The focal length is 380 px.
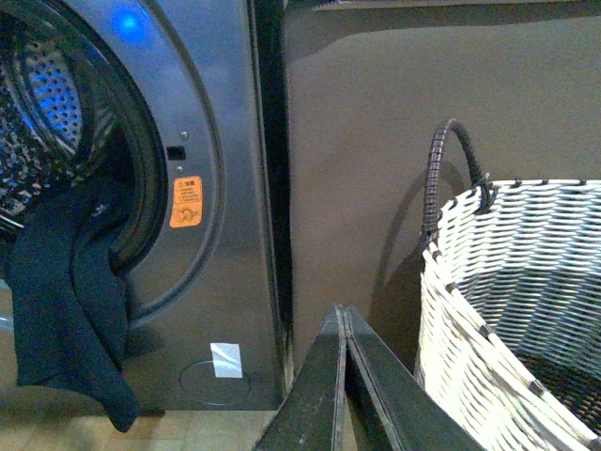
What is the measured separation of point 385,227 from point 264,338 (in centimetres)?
23.3

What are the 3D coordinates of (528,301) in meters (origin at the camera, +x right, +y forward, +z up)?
(0.310, 0.506, -0.098)

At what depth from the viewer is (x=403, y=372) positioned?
73mm

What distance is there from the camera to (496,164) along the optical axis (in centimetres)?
40.7

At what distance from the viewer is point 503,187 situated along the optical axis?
1.314 feet

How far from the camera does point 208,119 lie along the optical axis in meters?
0.37

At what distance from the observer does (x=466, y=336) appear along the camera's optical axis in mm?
220

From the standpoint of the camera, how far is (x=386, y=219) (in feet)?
1.46

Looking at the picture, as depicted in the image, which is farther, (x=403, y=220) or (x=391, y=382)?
(x=403, y=220)

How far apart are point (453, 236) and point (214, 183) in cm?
25.7

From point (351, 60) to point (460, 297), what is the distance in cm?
24.4

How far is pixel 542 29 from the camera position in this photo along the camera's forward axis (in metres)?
0.34

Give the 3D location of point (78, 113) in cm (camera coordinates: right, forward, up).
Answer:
(-47.5, 79.1, 24.9)

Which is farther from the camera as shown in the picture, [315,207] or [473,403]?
[315,207]

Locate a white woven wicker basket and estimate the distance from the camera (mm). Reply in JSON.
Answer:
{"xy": [516, 311], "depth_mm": 518}

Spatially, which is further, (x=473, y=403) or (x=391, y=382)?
(x=473, y=403)

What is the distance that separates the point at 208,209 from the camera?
424 mm

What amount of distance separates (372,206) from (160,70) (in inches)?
10.31
